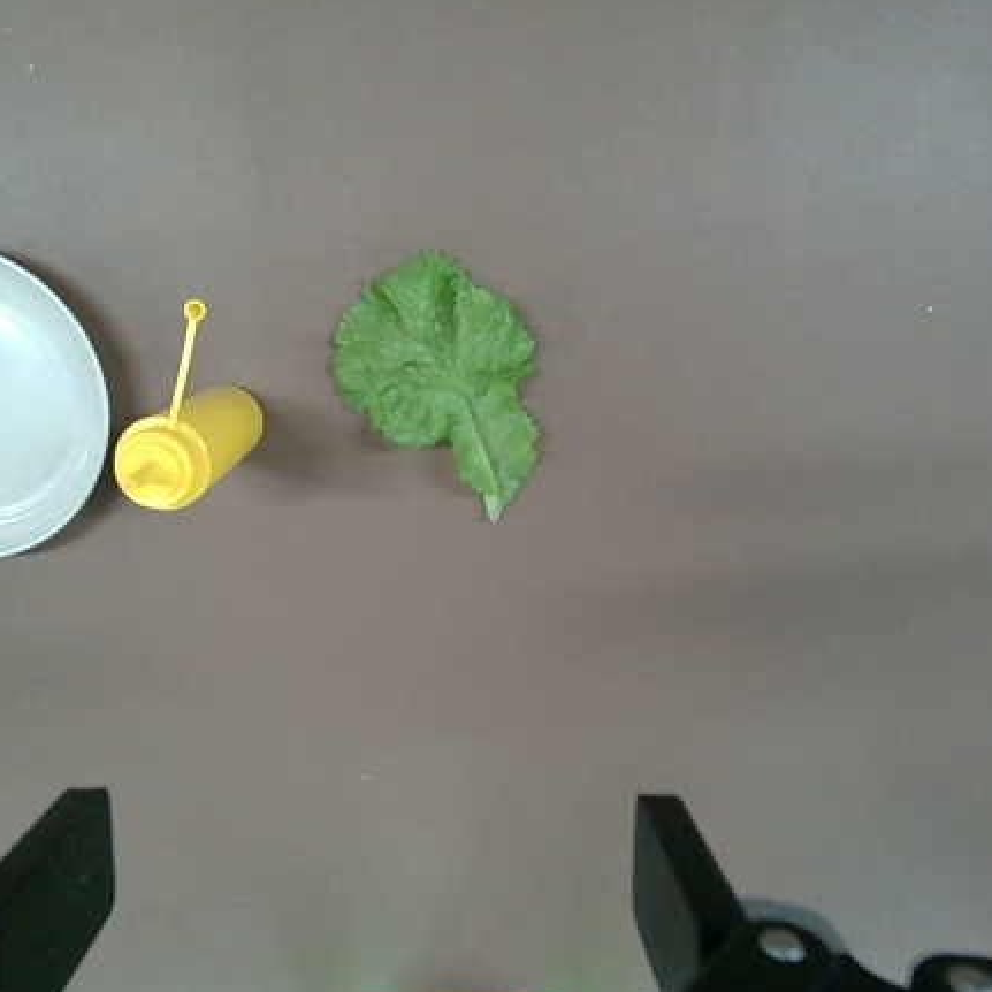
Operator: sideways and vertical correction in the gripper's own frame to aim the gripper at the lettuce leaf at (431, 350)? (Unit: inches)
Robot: right: 0.4; up: 4.0
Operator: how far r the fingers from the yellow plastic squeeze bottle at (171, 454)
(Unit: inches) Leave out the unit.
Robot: 11.7
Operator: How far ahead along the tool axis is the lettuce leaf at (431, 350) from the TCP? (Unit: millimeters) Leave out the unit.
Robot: 402
